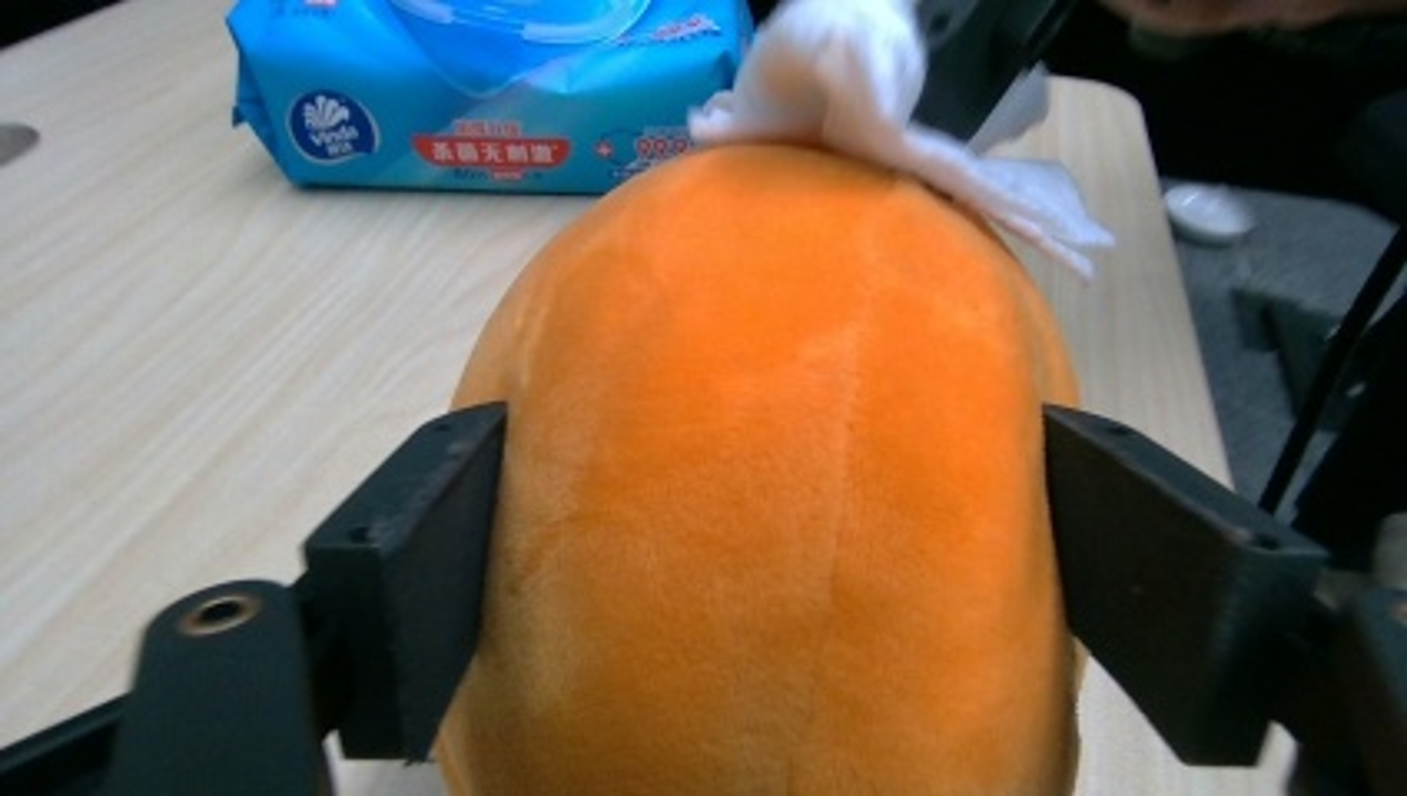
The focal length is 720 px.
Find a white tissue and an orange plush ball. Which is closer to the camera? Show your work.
White tissue: pixel (827, 87), depth ≈ 9.7 cm
Orange plush ball: pixel (768, 356), depth ≈ 7.6 cm
Comparison: 7.6 < 9.7
Closer to the camera: orange plush ball
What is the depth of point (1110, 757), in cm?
16.0
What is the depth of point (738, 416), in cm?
7.4
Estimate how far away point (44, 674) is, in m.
0.167
